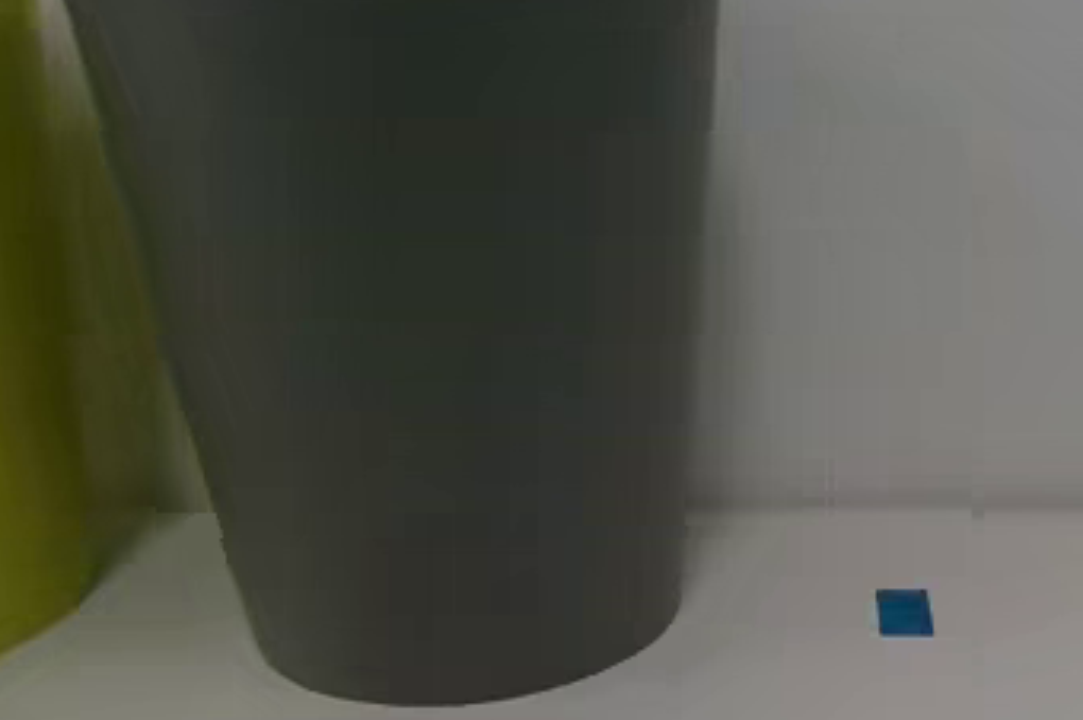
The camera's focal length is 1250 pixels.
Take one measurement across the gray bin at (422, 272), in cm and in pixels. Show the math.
Physical span ≈ 16.2 cm
Edge pixels: (157, 305), (692, 305)
Span in pixels = 692 − 157 = 535 px
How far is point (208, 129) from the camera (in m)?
0.32
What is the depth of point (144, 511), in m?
0.57
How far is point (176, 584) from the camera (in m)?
0.49
